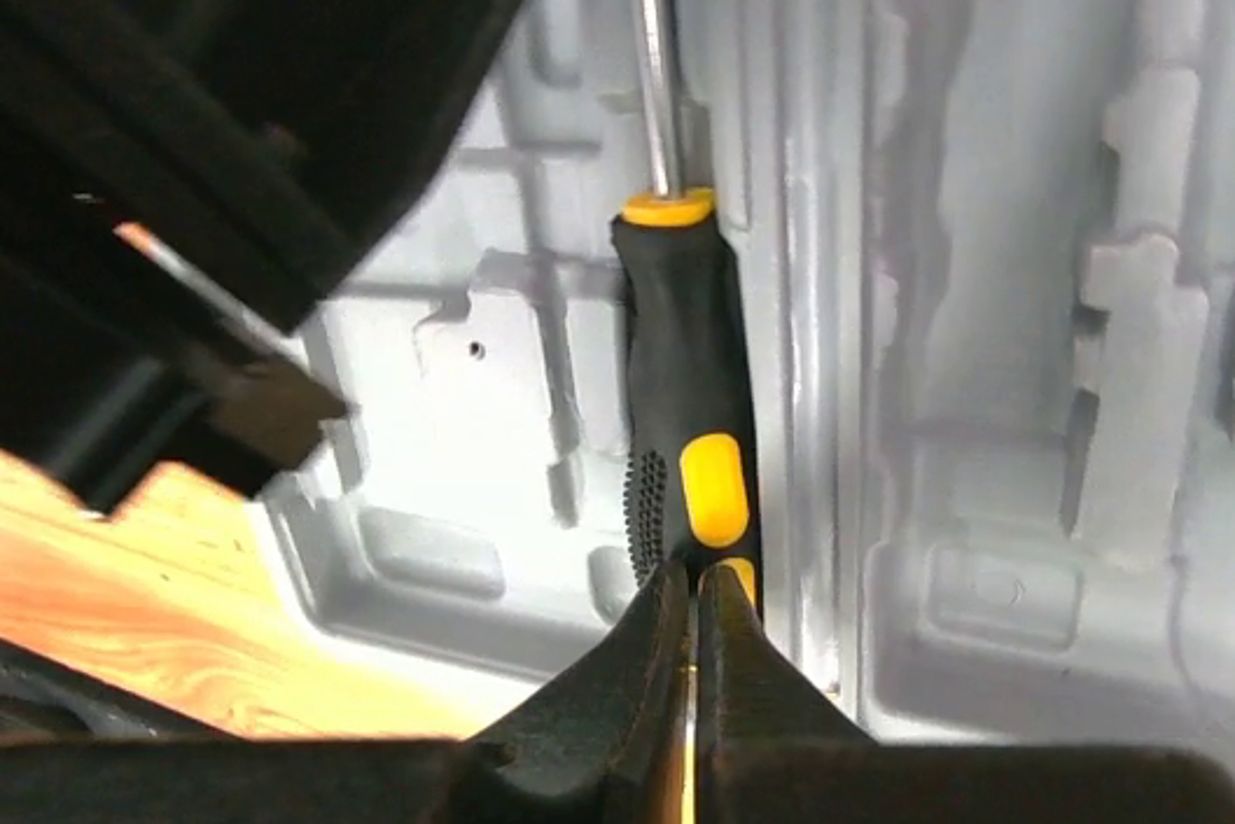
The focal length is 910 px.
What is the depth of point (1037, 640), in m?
0.156
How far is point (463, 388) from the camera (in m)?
0.164
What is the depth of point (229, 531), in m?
0.235
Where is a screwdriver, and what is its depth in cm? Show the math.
Location: (692, 463)
Endpoints: (623, 264), (735, 259)
Size in the image = sqrt((735 - 623)^2 + (264 - 259)^2) = 112 px
Physical size: about 1.7 cm
Distance = focal length * physical size / size in the image = 910 * 1.7 / 112 = 13.8 cm
